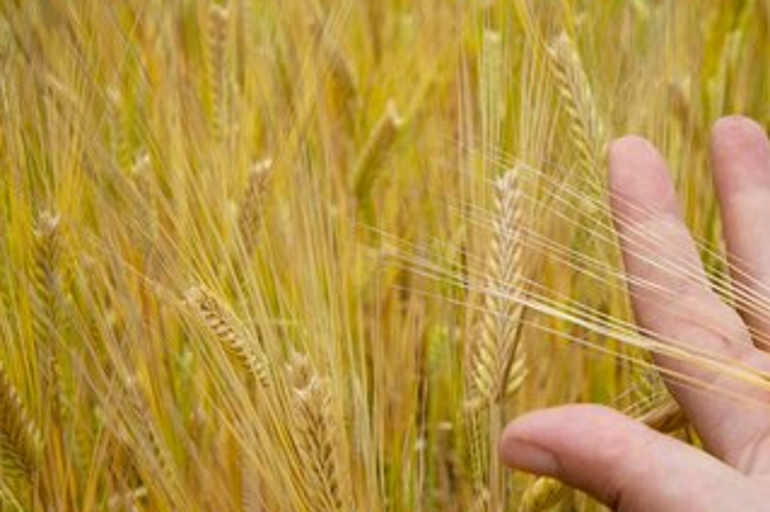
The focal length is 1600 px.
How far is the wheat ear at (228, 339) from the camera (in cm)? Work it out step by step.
Endpoints: (191, 285), (270, 381)
True span ≈ 3.4 cm
Span in pixels = √((270 - 191)² + (381 - 285)²) = 124 px
Distance = focal length · true span / span in pixels = 1600 · 3.4 / 124 = 43.9 cm
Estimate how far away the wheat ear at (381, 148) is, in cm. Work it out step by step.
Endpoints: (398, 109), (353, 196)
True span ≈ 3.3 cm
Span in pixels = √((398 - 353)² + (196 - 109)²) = 98 px
Distance = focal length · true span / span in pixels = 1600 · 3.3 / 98 = 53.9 cm
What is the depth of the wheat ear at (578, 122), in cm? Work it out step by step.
Endpoints: (551, 37), (604, 194)
True span ≈ 5.4 cm
Span in pixels = √((604 - 551)² + (194 - 37)²) = 166 px
Distance = focal length · true span / span in pixels = 1600 · 5.4 / 166 = 52.0 cm
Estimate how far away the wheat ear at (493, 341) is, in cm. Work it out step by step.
Endpoints: (495, 178), (495, 469)
True span ≈ 8.1 cm
Span in pixels = 469 - 178 = 291 px
Distance = focal length · true span / span in pixels = 1600 · 8.1 / 291 = 44.5 cm
